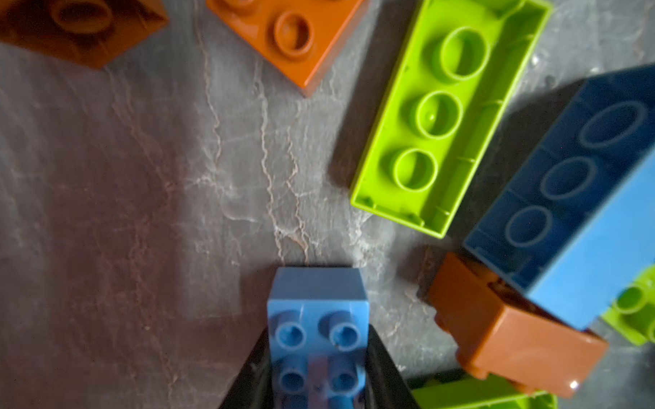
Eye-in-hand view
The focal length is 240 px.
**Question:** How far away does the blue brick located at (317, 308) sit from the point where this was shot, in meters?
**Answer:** 0.076 m

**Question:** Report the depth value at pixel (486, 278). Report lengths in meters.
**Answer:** 0.087 m

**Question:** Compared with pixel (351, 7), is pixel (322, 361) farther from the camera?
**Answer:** yes

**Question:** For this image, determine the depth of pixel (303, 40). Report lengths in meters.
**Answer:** 0.061 m

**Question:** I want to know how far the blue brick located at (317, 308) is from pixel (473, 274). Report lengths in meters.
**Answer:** 0.051 m

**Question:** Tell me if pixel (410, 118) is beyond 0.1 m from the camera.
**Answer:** no

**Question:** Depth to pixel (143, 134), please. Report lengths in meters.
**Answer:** 0.084 m

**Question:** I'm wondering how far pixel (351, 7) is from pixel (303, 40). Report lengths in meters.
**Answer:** 0.014 m

